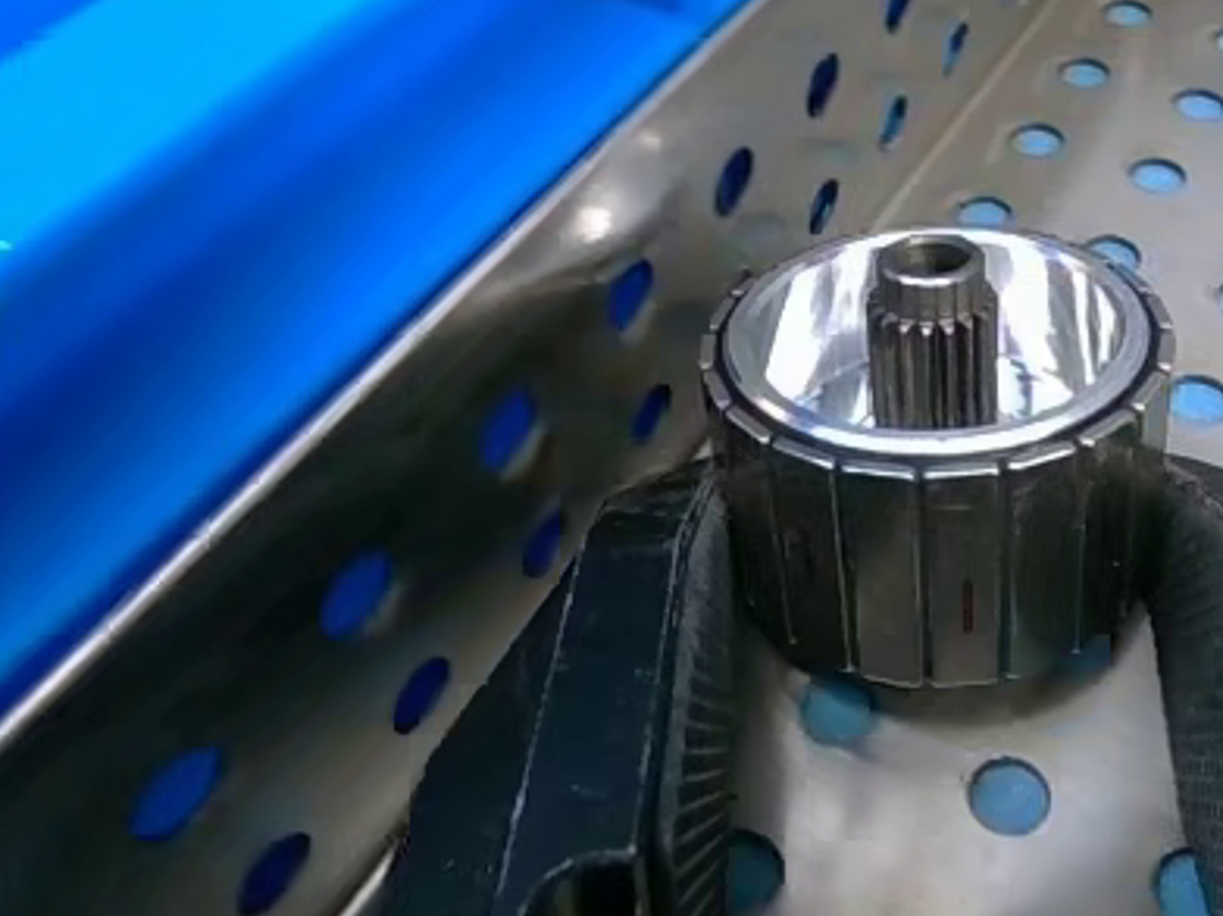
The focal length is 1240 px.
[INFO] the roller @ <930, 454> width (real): 3.1 cm.
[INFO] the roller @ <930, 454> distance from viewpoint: 8.4 cm.
